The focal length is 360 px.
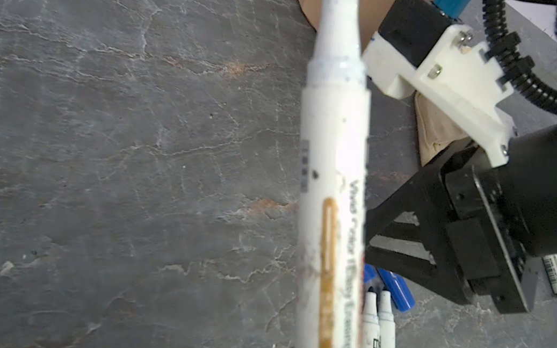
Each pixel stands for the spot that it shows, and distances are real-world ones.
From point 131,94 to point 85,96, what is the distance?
0.080 ft

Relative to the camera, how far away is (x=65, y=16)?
0.229m

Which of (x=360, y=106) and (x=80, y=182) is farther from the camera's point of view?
(x=80, y=182)

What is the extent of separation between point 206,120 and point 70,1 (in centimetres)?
10.2

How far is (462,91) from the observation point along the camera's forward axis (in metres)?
0.167

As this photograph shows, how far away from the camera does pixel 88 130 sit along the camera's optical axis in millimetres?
210

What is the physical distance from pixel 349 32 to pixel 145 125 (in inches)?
7.21

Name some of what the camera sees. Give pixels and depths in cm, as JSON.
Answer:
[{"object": "pen", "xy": [331, 220], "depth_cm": 6.6}]

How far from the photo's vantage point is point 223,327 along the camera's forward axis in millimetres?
201

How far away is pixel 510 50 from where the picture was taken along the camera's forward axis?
0.152 m

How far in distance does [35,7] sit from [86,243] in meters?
0.133

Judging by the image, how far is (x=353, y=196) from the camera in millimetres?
66

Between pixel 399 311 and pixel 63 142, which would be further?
pixel 399 311

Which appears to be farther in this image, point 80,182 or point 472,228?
point 80,182

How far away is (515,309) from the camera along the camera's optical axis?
0.149 m

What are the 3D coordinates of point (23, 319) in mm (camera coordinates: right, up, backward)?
(-108, -59, -168)

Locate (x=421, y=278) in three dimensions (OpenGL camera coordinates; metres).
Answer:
(0.080, -0.054, -0.194)

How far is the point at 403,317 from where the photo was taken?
25.7 cm
